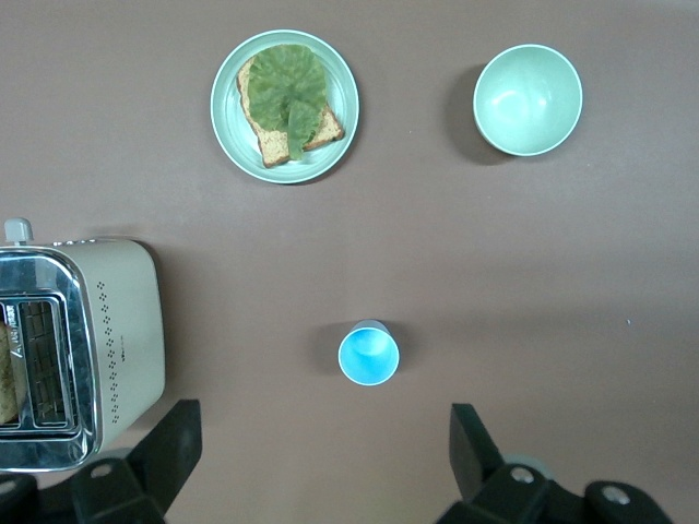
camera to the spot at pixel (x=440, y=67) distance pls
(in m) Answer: It's about 0.571 meters away.
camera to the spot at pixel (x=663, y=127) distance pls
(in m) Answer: It's about 0.574 meters away.
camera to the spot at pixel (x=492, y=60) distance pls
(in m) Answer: It's about 0.527 meters away.
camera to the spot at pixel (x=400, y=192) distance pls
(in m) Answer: It's about 0.594 meters away.
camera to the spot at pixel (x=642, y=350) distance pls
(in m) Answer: It's about 0.612 meters away.
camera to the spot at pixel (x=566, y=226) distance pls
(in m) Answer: It's about 0.593 meters away.
